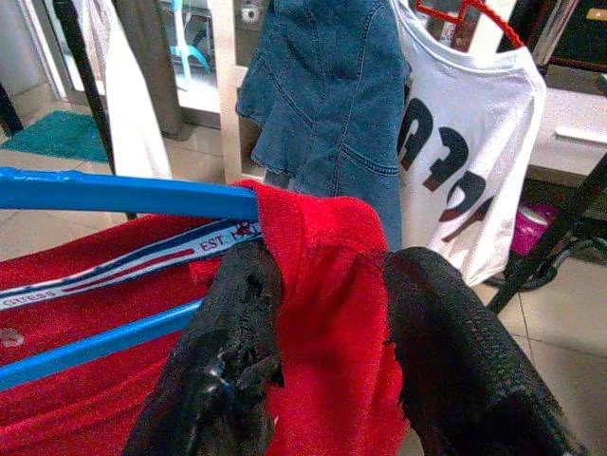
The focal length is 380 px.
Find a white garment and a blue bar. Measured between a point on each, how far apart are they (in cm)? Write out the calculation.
White garment: at (475, 106), depth ~ 43.5 cm
Blue bar: at (58, 190), depth ~ 9.2 cm
Offset in the image plane ~ 29.2 cm
Depth offset = 43.5 - 9.2 = 34.3 cm
Distance = sqrt(offset in the image plane**2 + depth offset**2) = sqrt(29.2**2 + 34.3**2) = 45.0 cm
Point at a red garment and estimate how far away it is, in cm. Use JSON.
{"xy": [336, 406], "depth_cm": 11.0}
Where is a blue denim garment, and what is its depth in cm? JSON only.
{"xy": [323, 90], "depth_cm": 48.8}
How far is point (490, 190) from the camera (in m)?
0.45
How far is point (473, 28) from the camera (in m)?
0.82
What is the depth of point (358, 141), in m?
0.46
